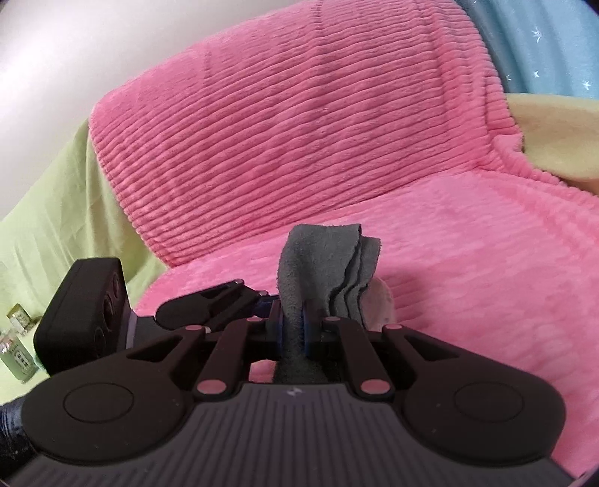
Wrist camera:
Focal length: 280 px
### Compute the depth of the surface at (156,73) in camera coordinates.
~0.404 meters.

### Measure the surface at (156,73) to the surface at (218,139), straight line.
~0.190 meters.

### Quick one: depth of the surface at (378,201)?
~0.450 meters.

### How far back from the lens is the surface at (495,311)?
~0.177 meters.

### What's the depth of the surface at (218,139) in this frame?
~0.427 meters.

